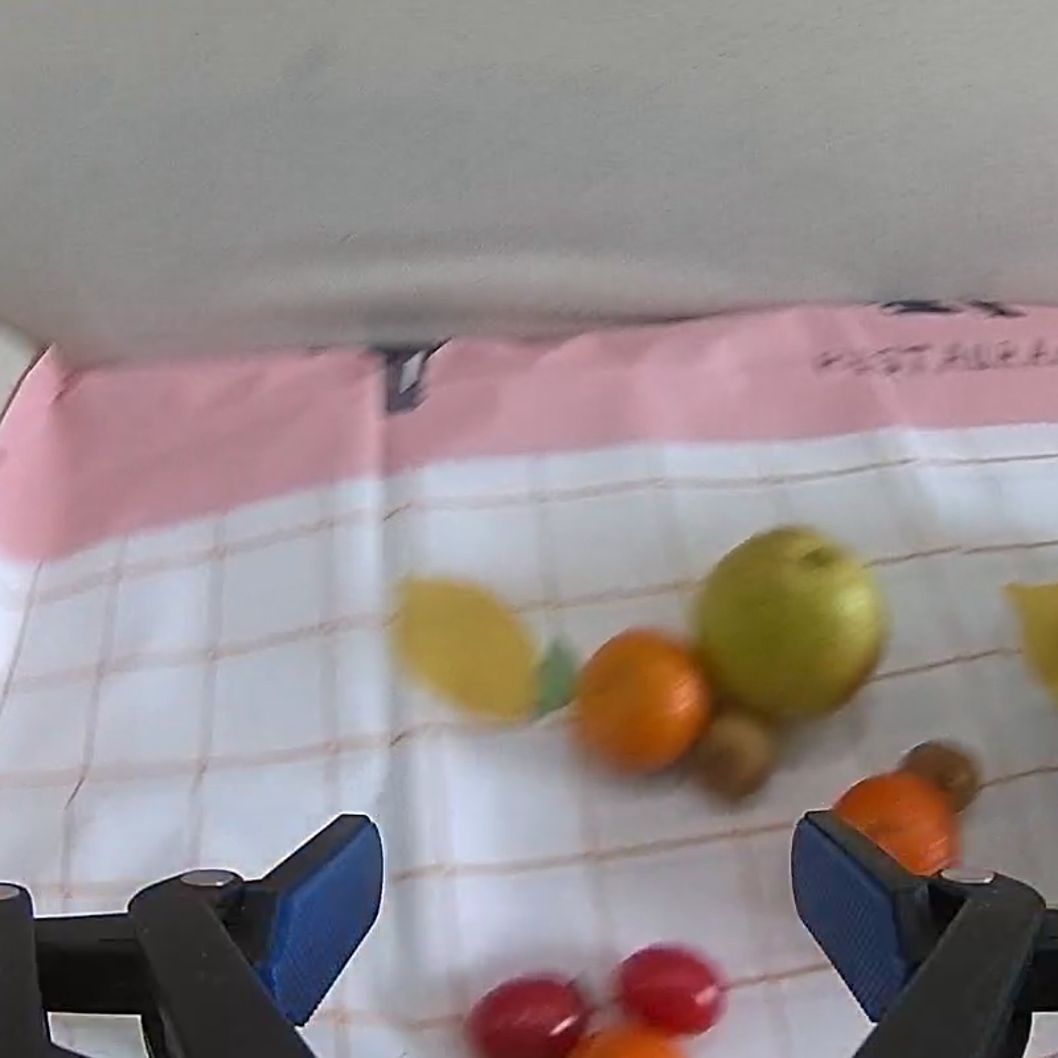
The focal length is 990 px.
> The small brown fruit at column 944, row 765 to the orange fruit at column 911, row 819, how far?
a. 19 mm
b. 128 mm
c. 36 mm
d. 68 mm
c
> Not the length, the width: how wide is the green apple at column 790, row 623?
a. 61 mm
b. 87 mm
a
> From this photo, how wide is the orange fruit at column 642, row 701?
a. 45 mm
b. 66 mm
a
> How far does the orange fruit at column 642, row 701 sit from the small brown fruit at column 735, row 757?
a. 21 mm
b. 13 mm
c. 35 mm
c
